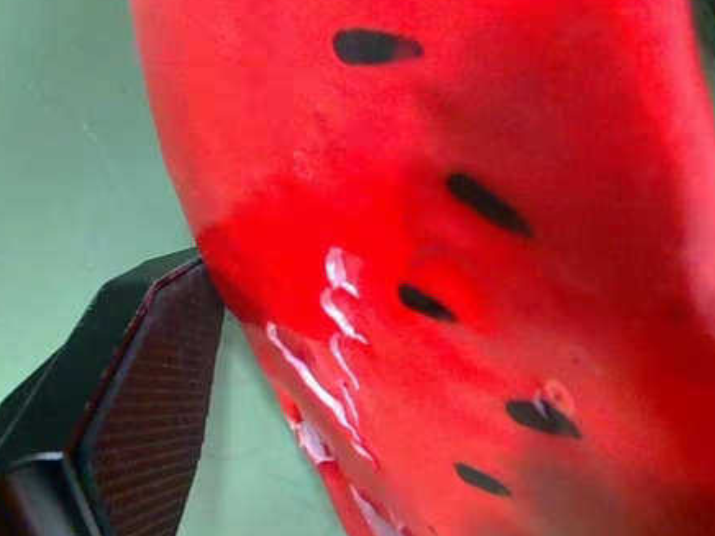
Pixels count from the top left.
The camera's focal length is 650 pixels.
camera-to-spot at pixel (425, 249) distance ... 2.6 inches
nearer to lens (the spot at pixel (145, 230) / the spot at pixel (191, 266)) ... the spot at pixel (191, 266)
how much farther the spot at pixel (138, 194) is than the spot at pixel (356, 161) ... 1.8 inches
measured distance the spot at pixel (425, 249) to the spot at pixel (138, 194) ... 2.5 inches
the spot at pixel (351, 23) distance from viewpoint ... 2.3 inches
